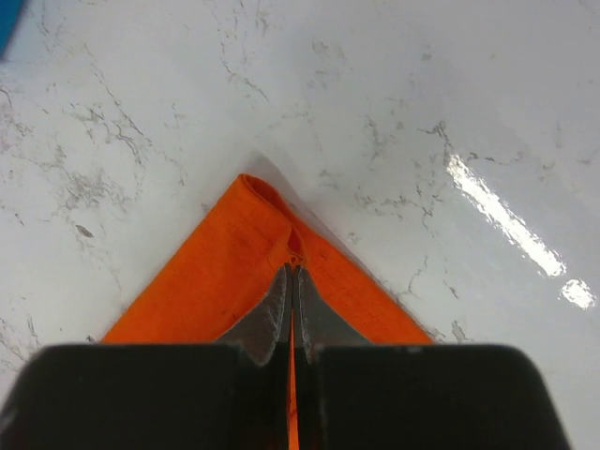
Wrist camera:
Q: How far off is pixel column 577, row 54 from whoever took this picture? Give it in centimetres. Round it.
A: 14
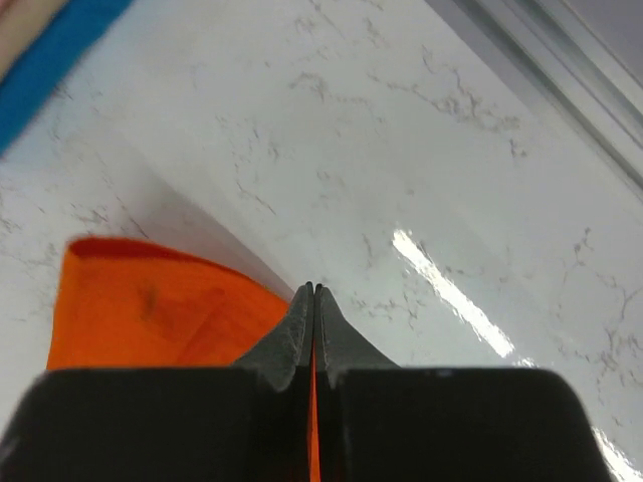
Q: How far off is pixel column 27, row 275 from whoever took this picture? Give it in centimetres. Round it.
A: 24
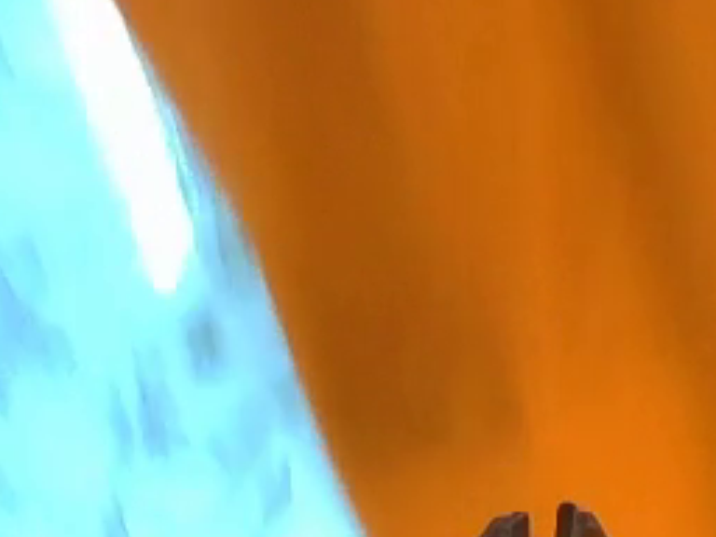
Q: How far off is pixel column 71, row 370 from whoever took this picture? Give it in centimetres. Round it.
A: 16
